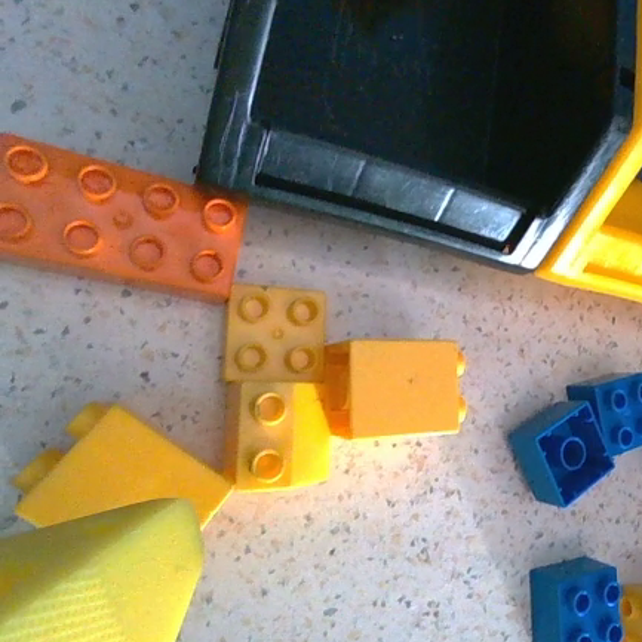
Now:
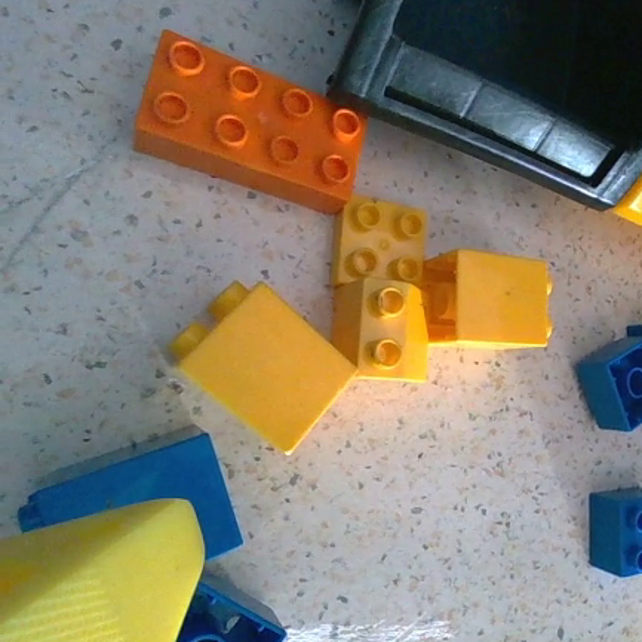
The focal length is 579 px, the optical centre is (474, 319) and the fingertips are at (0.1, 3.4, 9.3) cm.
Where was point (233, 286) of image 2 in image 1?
[87, 409]
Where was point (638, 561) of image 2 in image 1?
out of view
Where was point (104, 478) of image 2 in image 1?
out of view
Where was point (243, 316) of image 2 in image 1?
[95, 443]
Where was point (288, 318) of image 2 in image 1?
[148, 439]
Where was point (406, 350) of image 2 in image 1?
[295, 454]
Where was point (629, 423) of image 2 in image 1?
[563, 498]
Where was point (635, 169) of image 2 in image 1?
[550, 234]
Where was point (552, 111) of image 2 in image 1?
[450, 181]
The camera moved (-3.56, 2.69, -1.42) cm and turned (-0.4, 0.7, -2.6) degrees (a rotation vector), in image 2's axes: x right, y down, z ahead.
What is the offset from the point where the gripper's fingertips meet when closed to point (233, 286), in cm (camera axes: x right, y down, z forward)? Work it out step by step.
In image 1: (87, 409)
Lens distortion: small
With the camera's turn undone = (87, 409) rotated by (0.4, -0.7, 2.6) degrees = (73, 388)
Shift in x = 73 − 233 = -160 px
Pixels from centre = 73 − 474 = -401 px
Depth = (focal length × move right − pixels from centre × move ahead) / shift = (579 × (-3.56) − (-401) × (-1.42)) / (-160) = (-2061.24 − 569.42) / (-160) = -2630.66 / (-160) = 16.4 cm
Right of the camera = (x − centre x) × depth / focal length = (233 − 474) × 16.4 / 579 = -6.8 cm
Down from the camera = (y − centre y) × depth / focal length = (286 − 319) × 16.4 / 579 = -0.9 cm
Offset = (right, down, depth) − fingertips = (-6.8, -0.9, 16.4) − (0.1, 3.4, 9.3) = (-6.9, -4.3, 7.1) cm
Between the fingers? no
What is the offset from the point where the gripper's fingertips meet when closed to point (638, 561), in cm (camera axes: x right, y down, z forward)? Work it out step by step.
In image 1: out of view, so can't triangulate
Estimated depth ≈ 24.2 cm
Right of the camera = (x − centre x) × depth / focal length = (638 − 474) × 24.2 / 579 = 6.9 cm
Down from the camera = (y − centre y) × depth / focal length = (561 − 319) × 24.2 / 579 = 10.1 cm
Offset = (right, down, depth) − fingertips = (6.9, 10.1, 24.2) − (0.1, 3.4, 9.3) = (6.8, 6.7, 14.9) cm
Between the fingers? no
